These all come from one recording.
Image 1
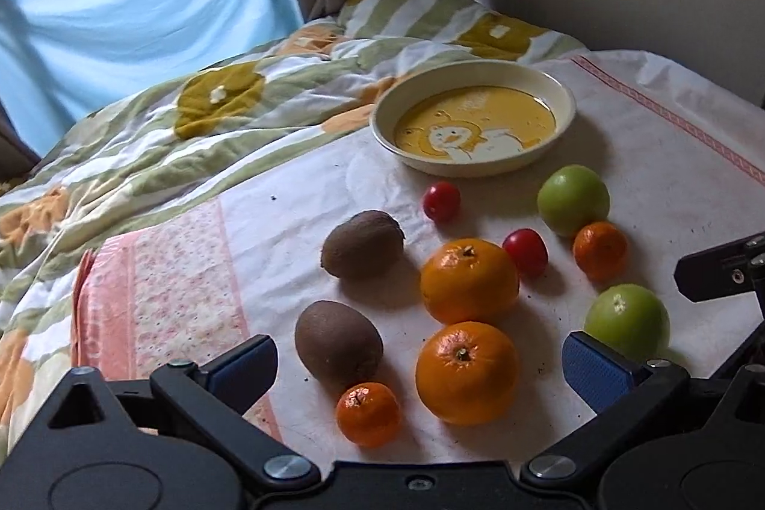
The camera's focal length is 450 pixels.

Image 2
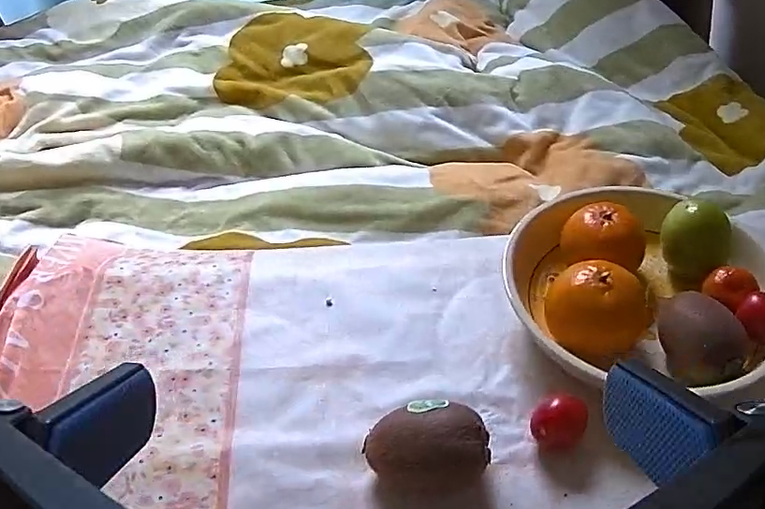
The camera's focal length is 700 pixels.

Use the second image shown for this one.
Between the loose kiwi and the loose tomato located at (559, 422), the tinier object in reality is the loose tomato.
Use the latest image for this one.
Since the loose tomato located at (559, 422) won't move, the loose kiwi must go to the right in the image to meet it.
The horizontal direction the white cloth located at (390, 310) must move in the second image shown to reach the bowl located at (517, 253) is right.
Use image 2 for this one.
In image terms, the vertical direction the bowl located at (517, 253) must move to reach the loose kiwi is down.
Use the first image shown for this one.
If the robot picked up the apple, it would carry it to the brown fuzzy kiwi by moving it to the left in the frame.
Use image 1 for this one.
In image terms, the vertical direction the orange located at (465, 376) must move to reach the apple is up.
